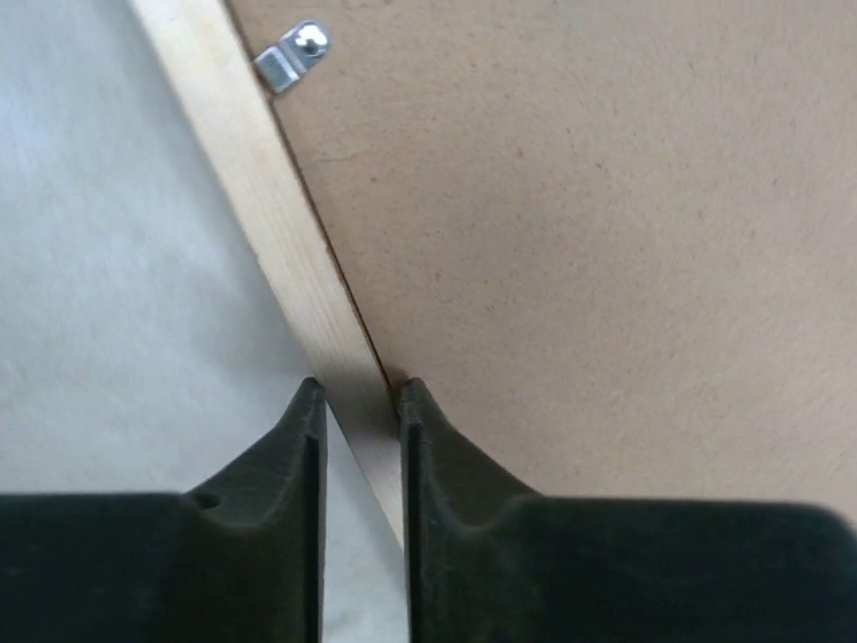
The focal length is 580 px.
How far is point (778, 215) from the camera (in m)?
0.154
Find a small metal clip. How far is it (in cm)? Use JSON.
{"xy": [288, 59], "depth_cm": 11.9}
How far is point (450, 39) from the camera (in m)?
0.122
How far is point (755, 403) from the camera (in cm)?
18.2
